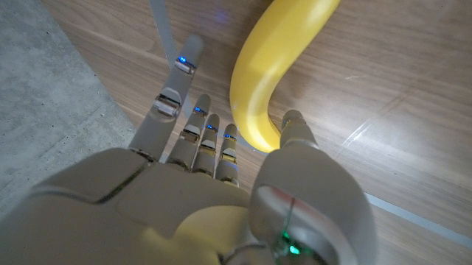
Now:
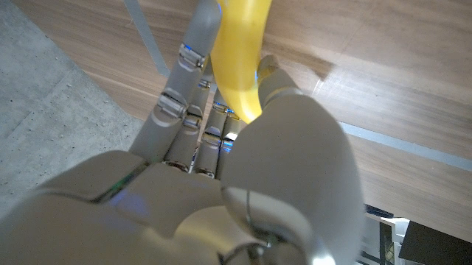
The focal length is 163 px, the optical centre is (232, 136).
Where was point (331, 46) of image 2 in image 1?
[350, 127]
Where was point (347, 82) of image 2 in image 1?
[365, 158]
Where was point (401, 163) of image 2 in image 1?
[425, 240]
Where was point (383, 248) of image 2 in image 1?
out of view
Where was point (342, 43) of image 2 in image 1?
[361, 127]
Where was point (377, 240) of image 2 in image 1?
out of view
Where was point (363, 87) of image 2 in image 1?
[381, 164]
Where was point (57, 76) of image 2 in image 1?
[94, 107]
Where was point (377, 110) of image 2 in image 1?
[397, 186]
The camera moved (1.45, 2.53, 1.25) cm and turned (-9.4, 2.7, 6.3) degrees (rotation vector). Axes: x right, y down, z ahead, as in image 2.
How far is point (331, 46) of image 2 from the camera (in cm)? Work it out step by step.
Same point in image 1: (350, 127)
Lens distortion: small, but non-square pixels can throw off triangulation
Depth ≈ 13.2 cm
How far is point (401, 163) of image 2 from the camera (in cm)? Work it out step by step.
Same point in image 1: (425, 240)
Lens distortion: small, but non-square pixels can throw off triangulation
Depth ≈ 22.6 cm
